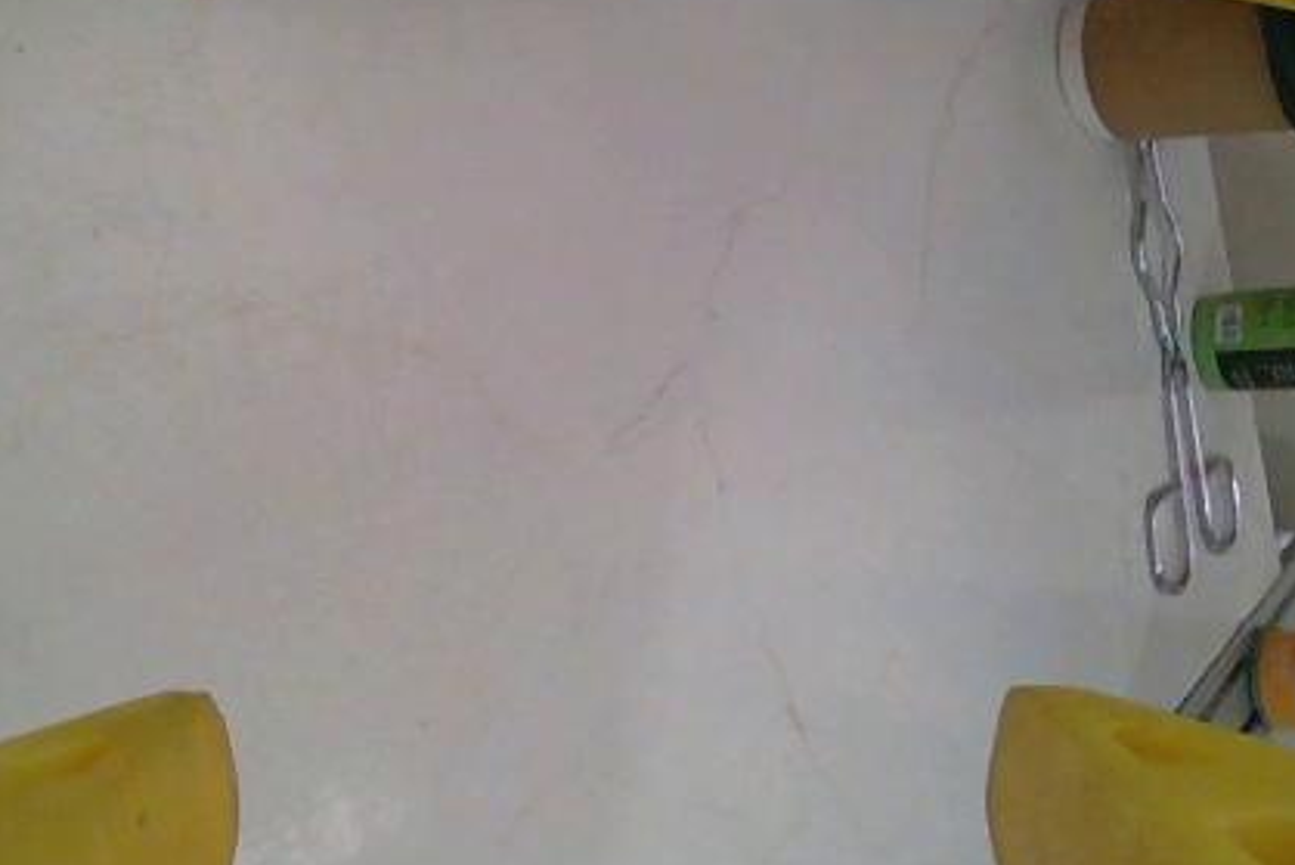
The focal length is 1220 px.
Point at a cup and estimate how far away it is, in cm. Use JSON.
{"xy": [1163, 60], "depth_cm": 49.0}
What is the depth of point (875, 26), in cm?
41.8
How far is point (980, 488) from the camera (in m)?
0.440
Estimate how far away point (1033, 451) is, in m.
0.469
